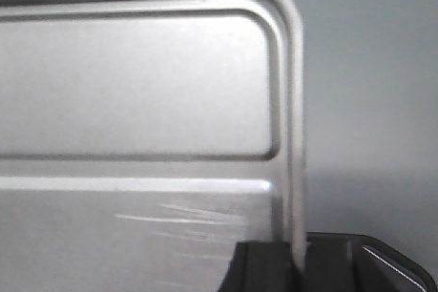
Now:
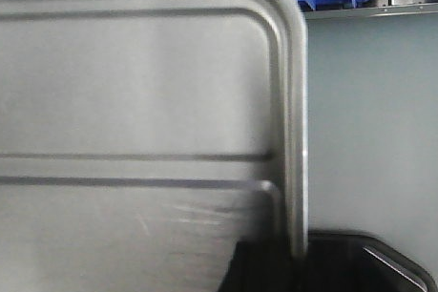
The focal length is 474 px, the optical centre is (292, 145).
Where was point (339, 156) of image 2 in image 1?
[340, 156]
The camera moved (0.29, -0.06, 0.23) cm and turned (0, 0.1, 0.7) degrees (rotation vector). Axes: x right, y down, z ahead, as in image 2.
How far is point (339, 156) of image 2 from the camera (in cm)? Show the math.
Same point in image 1: (340, 156)
Lens distortion: small
With the camera's turn undone = (340, 156) rotated by (0, -0.1, -0.7) degrees = (339, 155)
Parallax in y = 155 - 156 = -1 px, too small to triangulate
Depth by eye ~ 104.7 cm
